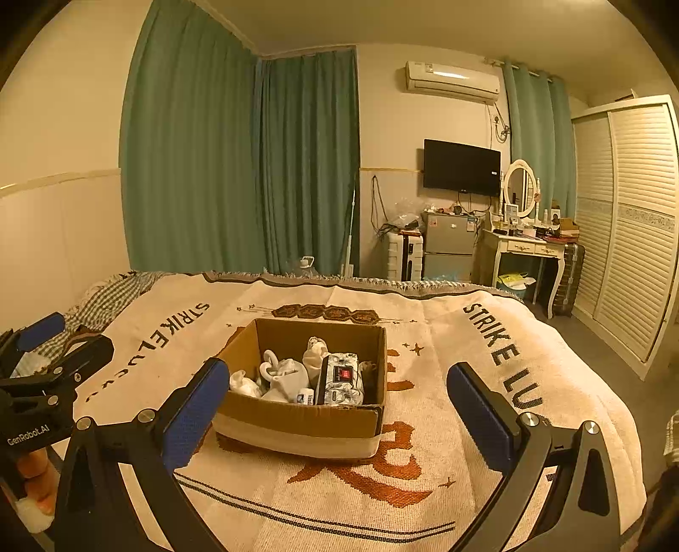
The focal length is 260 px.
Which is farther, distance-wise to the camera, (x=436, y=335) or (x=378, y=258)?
(x=378, y=258)

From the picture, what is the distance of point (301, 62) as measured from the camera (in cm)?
179.8

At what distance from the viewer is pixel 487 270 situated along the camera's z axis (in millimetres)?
1891

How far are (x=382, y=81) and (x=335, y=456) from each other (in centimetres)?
254.2

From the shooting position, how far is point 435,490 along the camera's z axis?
21.8cm

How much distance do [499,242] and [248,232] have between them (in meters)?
2.02

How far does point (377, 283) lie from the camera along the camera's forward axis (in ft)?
2.54

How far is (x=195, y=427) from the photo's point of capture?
0.238 ft

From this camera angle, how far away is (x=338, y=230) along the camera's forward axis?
7.614 feet

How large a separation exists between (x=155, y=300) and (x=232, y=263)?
132.9 cm

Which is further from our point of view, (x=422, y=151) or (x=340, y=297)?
(x=422, y=151)

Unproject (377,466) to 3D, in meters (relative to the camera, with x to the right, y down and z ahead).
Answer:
(0.048, 0.222, 0.261)

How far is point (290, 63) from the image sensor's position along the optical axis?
180.3cm

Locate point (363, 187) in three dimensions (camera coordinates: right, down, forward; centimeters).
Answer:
(21.9, -83.7, 213.6)

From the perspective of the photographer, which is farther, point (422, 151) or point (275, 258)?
point (275, 258)

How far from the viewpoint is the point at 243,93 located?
164.1cm

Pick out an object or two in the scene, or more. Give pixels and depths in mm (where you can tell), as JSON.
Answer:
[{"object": "small fridge", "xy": [450, 246], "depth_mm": 1831}, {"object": "mirror", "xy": [520, 189]}, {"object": "floor", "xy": [615, 365]}, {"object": "open cardboard box", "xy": [297, 418], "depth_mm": 239}, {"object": "patterned soft pack", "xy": [342, 378], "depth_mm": 305}, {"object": "louvred wardrobe", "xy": [628, 221]}]

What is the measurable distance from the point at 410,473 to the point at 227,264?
179.9cm
